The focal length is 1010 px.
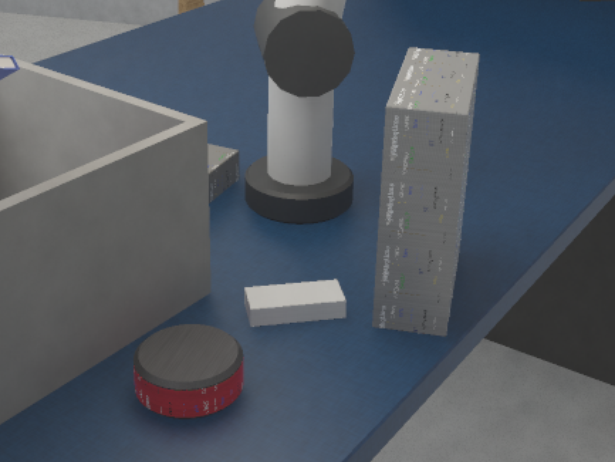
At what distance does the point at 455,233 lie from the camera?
0.83m

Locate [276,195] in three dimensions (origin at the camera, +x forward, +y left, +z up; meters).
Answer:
(1.043, 0.032, 0.037)

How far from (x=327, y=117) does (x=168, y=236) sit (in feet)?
0.84

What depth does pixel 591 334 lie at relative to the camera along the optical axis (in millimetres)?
2210

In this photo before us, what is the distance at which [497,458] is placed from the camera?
6.608 feet

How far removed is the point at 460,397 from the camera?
2.18 metres

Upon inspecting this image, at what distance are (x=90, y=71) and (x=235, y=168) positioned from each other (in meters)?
0.42

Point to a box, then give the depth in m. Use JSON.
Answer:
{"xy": [423, 189], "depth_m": 0.818}

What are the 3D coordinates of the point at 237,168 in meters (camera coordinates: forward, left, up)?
(1.139, 0.078, 0.070)

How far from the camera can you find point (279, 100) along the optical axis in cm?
102.2

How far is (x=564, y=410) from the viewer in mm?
2152

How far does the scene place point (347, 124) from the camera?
4.268ft

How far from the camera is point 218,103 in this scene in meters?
1.35

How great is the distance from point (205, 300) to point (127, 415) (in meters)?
0.17

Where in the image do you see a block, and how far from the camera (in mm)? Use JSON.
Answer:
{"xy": [294, 303], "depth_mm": 888}

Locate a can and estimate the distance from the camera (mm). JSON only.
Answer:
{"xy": [188, 371], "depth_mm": 771}

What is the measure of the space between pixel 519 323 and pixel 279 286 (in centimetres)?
149.6
